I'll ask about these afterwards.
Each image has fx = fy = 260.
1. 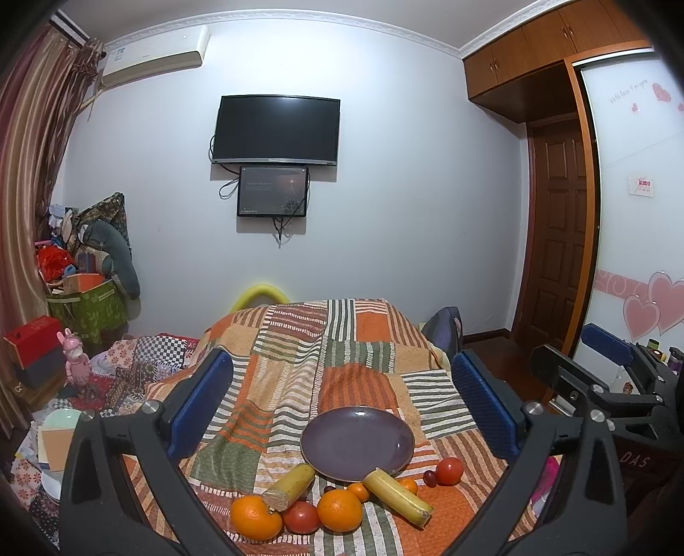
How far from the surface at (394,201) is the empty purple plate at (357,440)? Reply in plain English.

The real-world distance between the empty purple plate at (357,440) and the surface at (394,201) is approximately 1.47m.

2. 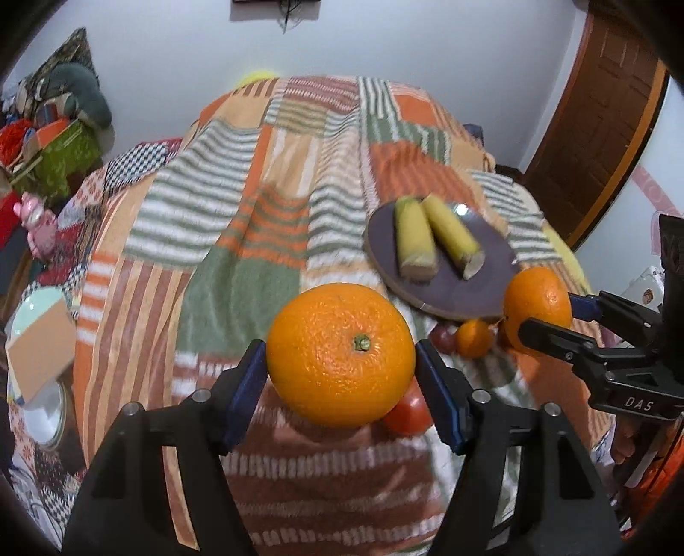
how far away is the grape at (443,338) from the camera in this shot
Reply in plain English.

The estimated depth of the grape at (443,338) from the camera is 0.20m.

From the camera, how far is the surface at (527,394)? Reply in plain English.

The depth of the surface at (527,394) is 0.17m.

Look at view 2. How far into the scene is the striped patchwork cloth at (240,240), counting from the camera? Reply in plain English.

Along the camera's viewing axis, the striped patchwork cloth at (240,240) is 0.24m out.

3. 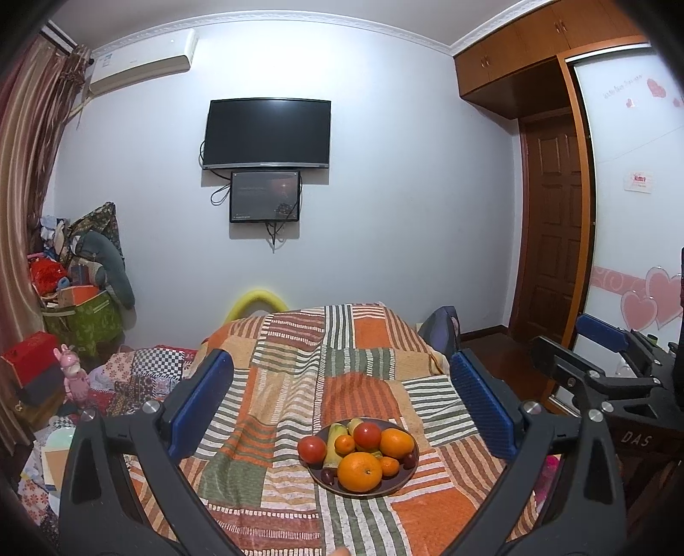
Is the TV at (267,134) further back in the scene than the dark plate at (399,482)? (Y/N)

Y

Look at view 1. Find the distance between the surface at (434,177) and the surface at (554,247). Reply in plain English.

The straight-line distance between the surface at (434,177) and the surface at (554,247) is 1.14m.

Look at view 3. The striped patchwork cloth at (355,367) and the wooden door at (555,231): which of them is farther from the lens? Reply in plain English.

As for the striped patchwork cloth at (355,367) and the wooden door at (555,231), the farther away is the wooden door.

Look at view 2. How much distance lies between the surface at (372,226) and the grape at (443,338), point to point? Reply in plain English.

The estimated distance from the grape at (443,338) to the surface at (372,226) is 0.14m.

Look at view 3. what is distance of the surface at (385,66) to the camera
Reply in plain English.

Looking through the camera, the surface at (385,66) is about 1.39m away.

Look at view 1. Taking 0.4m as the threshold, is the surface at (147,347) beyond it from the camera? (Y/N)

Y

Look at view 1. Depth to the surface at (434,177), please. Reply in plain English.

Looking through the camera, the surface at (434,177) is about 1.64m away.

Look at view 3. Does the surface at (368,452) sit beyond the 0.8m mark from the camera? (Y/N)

N

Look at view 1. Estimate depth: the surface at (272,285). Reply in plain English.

In camera coordinates, the surface at (272,285) has a depth of 1.55m.

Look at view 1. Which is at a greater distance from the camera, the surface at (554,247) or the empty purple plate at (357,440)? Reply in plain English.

Of the surface at (554,247) and the empty purple plate at (357,440), the more distant from the viewpoint is the surface at (554,247).

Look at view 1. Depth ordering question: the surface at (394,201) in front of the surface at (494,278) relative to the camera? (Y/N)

Y

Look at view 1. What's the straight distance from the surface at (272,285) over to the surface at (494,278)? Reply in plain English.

The distance from the surface at (272,285) to the surface at (494,278) is 1.75m.

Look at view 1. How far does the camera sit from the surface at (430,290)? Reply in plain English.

By my estimate, the surface at (430,290) is 1.81m from the camera.

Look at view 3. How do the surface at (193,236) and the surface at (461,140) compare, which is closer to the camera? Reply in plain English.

Of the surface at (193,236) and the surface at (461,140), the one in front from the camera's view is the surface at (193,236).

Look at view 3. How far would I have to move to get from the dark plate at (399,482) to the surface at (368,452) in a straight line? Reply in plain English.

In the real scene, the dark plate at (399,482) and the surface at (368,452) are separated by 0.08m, point to point.

